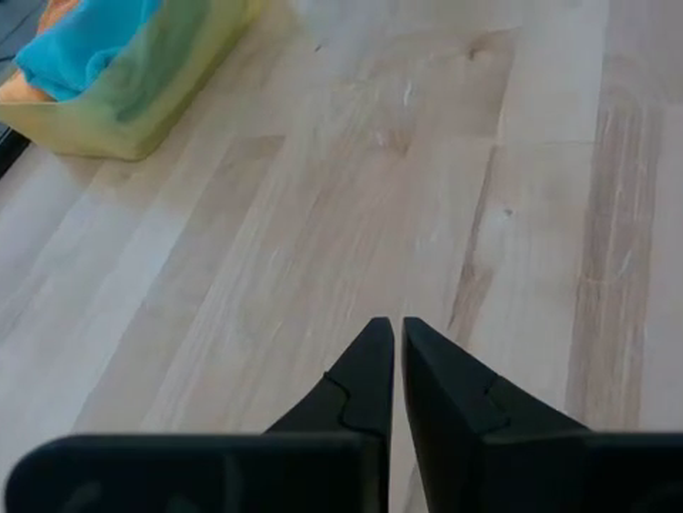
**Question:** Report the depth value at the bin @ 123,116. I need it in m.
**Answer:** It's roughly 0.356m from the lens.

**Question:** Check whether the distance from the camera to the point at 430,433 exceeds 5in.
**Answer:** nope

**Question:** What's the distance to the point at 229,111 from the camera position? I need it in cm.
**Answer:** About 36.7cm.

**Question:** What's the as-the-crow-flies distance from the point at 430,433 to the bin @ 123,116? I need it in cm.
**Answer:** They're about 35.8cm apart.

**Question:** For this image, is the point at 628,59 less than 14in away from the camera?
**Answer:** yep

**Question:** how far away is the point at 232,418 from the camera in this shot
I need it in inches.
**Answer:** I'd estimate 8.4in.

